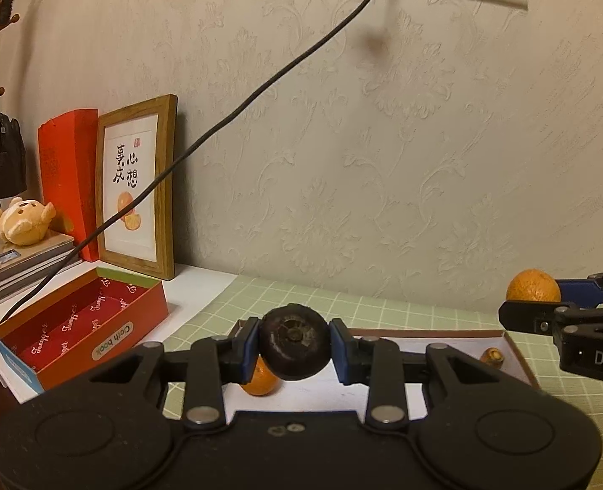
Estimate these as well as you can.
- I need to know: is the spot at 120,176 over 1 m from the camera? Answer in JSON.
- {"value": false}
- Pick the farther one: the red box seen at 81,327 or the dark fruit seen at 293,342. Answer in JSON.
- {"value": "red box"}
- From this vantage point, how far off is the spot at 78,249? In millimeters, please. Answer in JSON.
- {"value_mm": 317}
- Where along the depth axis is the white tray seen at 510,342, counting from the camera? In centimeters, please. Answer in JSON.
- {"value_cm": 30.0}
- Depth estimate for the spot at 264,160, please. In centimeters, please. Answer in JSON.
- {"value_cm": 51.9}
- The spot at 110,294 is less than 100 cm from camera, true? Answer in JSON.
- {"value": true}
